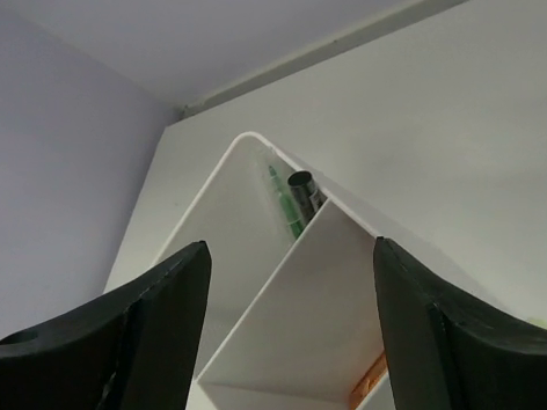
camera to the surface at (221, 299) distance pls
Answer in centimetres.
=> 21.9 cm, roughly.
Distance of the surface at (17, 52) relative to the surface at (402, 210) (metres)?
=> 0.542 m or so.
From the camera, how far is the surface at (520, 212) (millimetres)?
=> 225 mm from the camera.
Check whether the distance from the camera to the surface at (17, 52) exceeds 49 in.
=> no
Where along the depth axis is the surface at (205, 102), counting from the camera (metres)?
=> That's 0.653 m.
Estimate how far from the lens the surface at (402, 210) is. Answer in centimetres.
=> About 28.5 cm from the camera.
